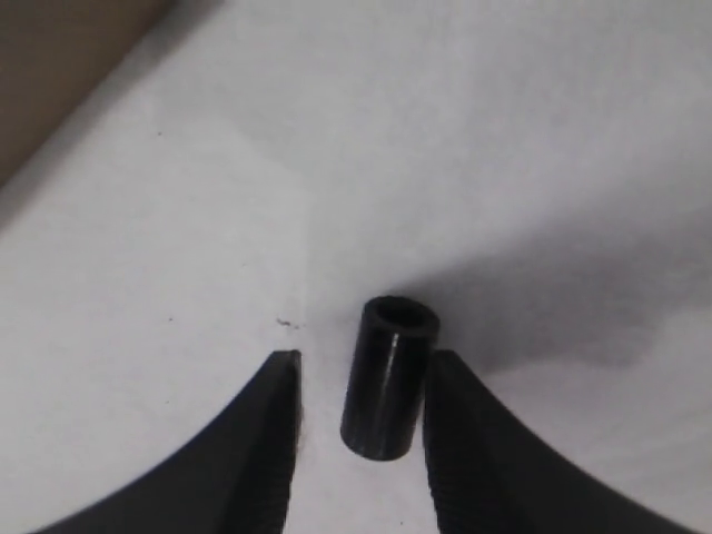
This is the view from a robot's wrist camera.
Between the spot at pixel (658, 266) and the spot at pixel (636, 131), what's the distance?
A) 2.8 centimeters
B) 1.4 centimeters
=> A) 2.8 centimeters
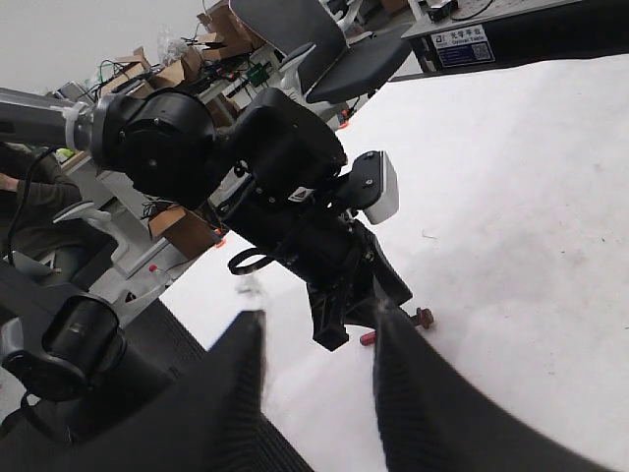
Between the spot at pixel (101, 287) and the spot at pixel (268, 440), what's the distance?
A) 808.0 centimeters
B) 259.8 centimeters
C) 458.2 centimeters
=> B) 259.8 centimeters
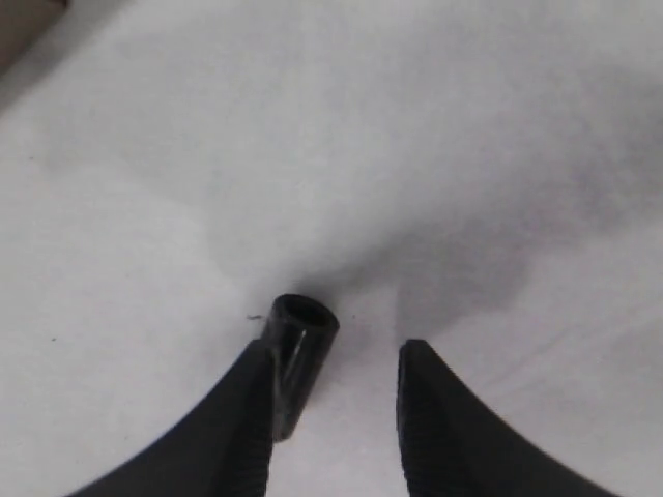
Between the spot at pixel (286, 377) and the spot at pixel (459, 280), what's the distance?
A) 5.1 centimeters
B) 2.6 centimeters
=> A) 5.1 centimeters
